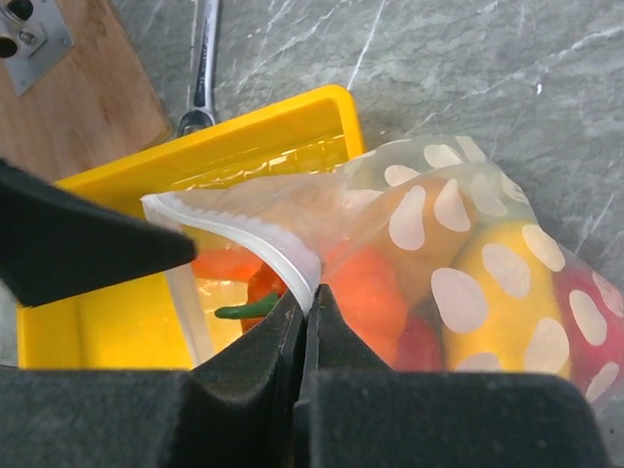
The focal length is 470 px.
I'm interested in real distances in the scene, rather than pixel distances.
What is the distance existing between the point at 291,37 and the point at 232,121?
0.124 metres

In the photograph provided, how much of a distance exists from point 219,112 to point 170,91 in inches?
2.73

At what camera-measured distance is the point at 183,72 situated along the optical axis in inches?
19.73

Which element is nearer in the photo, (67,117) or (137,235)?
(137,235)

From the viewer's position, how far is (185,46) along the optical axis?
1.653ft

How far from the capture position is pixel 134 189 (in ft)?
1.573

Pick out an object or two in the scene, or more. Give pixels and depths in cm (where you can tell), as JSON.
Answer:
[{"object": "zipper", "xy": [229, 231]}, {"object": "wrench", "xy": [205, 38], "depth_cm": 49.3}]

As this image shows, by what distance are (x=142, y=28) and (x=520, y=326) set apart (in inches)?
19.81

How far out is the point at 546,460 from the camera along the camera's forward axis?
29 millimetres

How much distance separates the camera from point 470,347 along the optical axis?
220 mm

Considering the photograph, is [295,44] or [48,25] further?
[48,25]

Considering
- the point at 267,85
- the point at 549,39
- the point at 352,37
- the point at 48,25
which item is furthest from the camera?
the point at 48,25

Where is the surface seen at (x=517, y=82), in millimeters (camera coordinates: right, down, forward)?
(166, -122, 371)

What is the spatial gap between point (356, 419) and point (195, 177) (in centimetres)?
45.9

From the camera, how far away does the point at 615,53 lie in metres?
0.346

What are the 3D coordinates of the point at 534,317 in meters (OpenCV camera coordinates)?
(0.113, 0.043, 0.235)

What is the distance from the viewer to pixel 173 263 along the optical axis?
0.218 metres

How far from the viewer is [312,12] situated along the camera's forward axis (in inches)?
17.71
